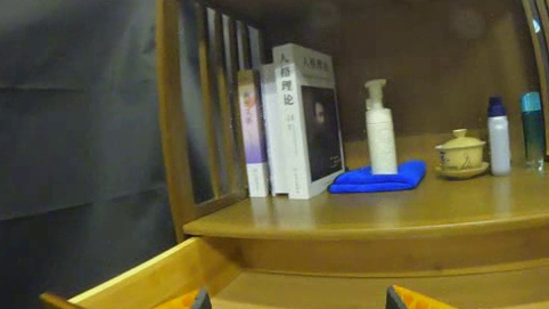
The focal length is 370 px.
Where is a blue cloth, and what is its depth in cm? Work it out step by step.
Position in the image: (358, 181)
Edges: (331, 186), (424, 173)
Size in pixels = √((424 − 331)² + (186 − 173)²) = 94 px
Actual size ≈ 14.8 cm
Depth = focal length × actual size ÷ size in pixels = 370 × 14.8 ÷ 94 = 58.3 cm
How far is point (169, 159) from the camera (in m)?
0.45
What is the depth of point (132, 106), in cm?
103.7
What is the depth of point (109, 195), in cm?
91.1
